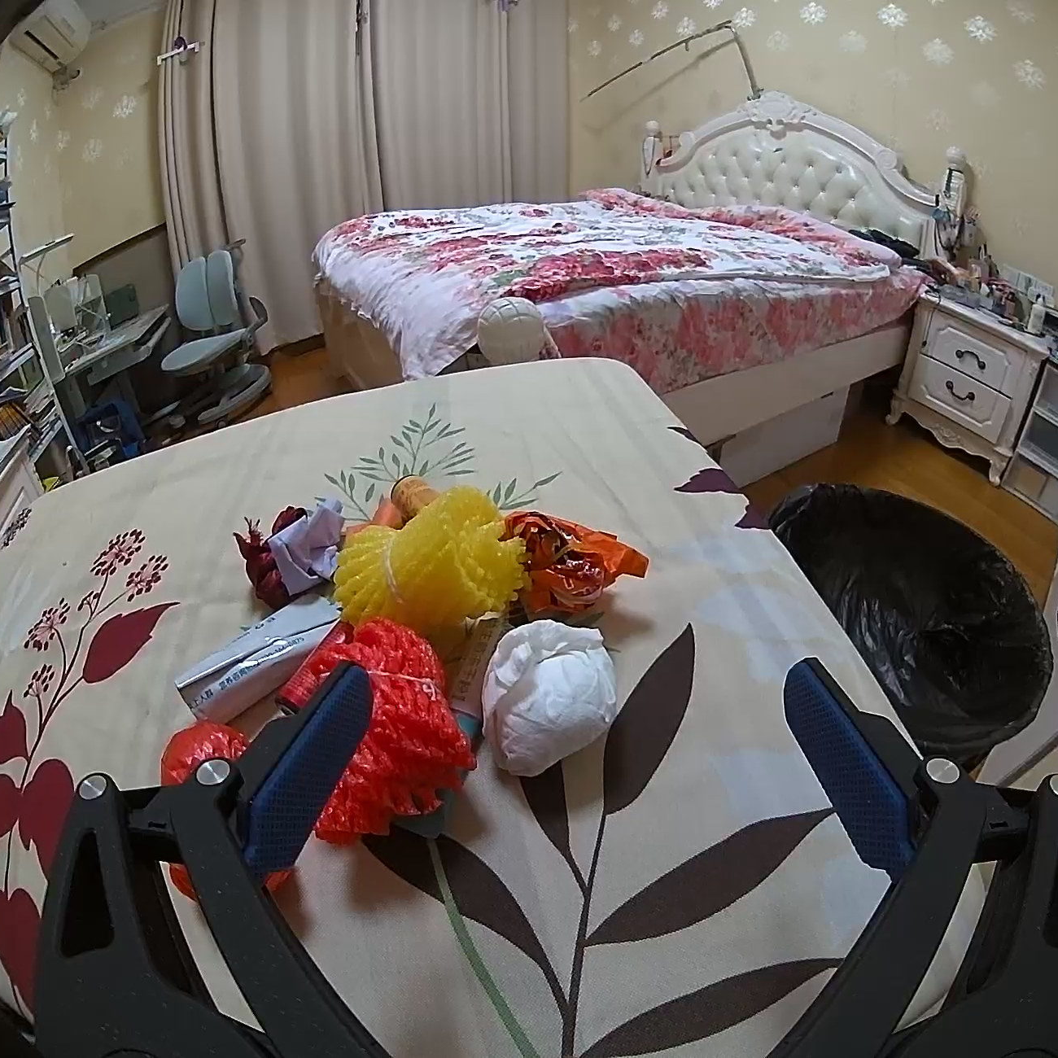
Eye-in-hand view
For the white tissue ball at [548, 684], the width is 4.4 cm.
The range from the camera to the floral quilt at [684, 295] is 80.9 cm.
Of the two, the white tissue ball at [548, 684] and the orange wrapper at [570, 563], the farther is the orange wrapper.
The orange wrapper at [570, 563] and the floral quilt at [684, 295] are 76.6 cm apart.
